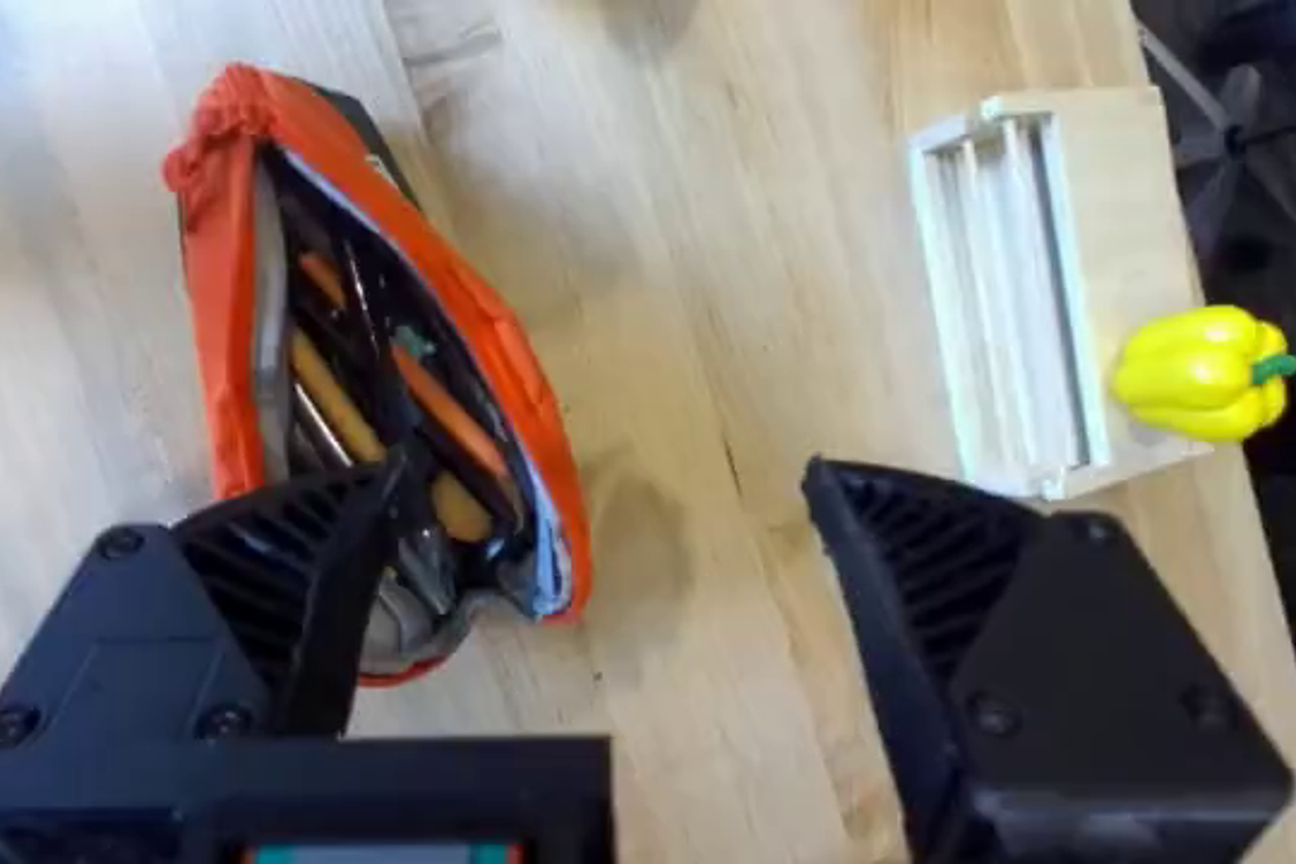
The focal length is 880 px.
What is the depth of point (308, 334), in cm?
33.1
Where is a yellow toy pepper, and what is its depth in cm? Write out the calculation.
Location: (1201, 375)
Endpoints: (1184, 435), (1227, 305)
Size in pixels = √((1227 - 1184)² + (435 - 305)²) = 137 px
Real size ≈ 5.9 cm
Distance = focal length · real size / size in pixels = 880 · 5.9 / 137 = 37.9 cm
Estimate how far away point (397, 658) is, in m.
0.311
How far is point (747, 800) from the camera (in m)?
0.419
